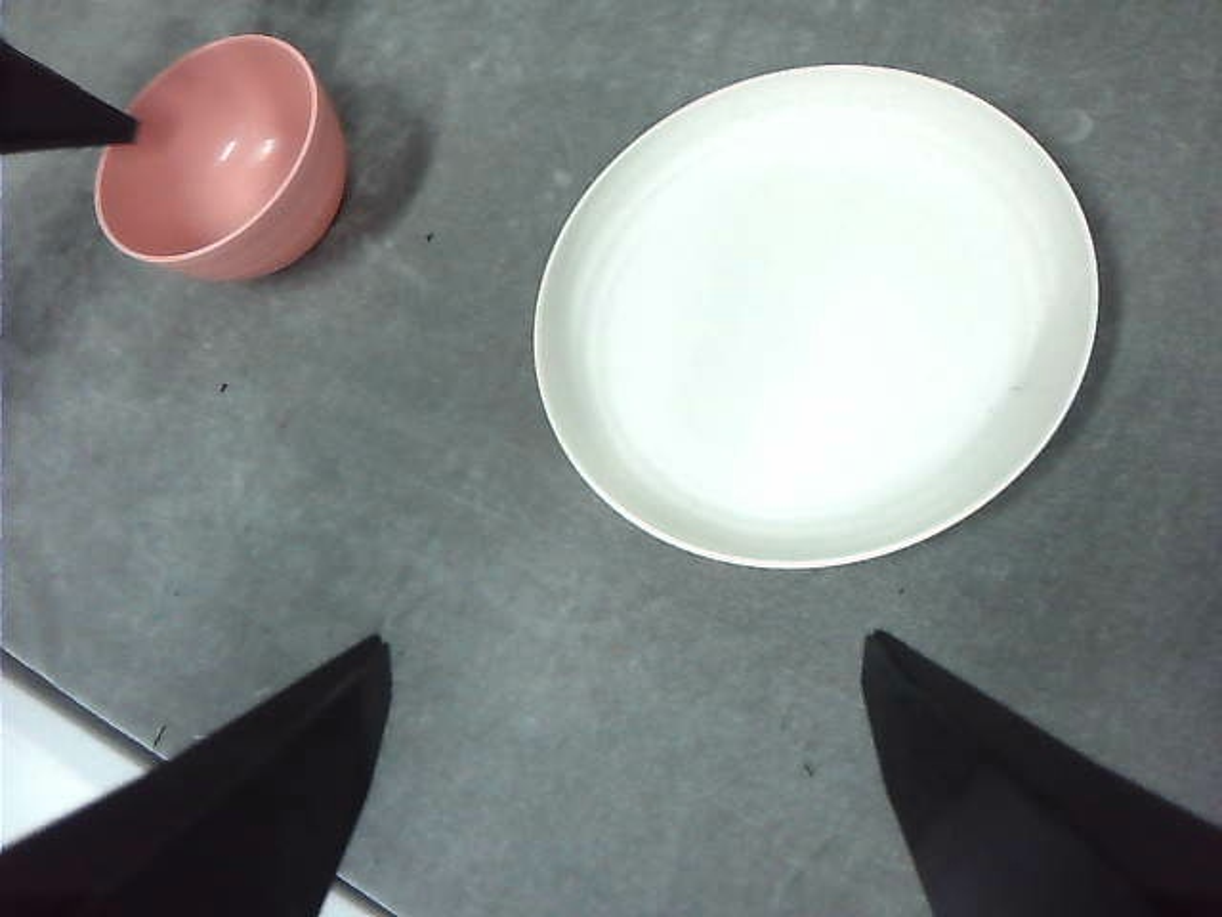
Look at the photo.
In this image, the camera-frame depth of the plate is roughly 33.8cm.
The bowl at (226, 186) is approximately 11.7cm in width.
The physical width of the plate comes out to 20.2cm.
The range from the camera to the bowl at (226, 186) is 44.2cm.
